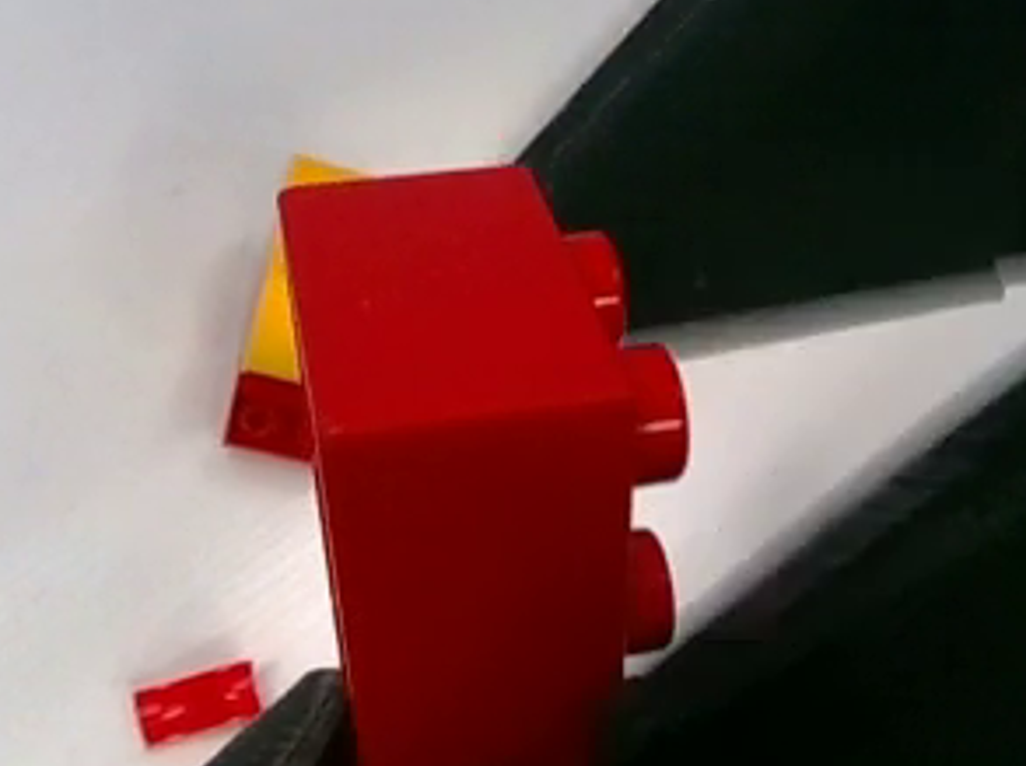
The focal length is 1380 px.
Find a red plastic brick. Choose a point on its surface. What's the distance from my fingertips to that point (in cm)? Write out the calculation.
Where the fingertips would meet: pixel (488, 709), depth ≈ 14.9 cm
Red plastic brick: pixel (488, 417), depth ≈ 7.9 cm
Forward = object depth - fingertip depth = 7.9 - 14.9 = -7.0 cm
Right of the fingertips ≈ 0.3 cm
Down from the fingertips ≈ -2.5 cm
Straight-line distance = sqrt(forward^2 + right^2 + down^2) = sqrt((-7.0)^2 + 0.3^2 + (-2.5)^2) = 7.4 cm
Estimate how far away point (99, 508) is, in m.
0.378
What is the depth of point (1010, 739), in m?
0.083
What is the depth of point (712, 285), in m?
0.143
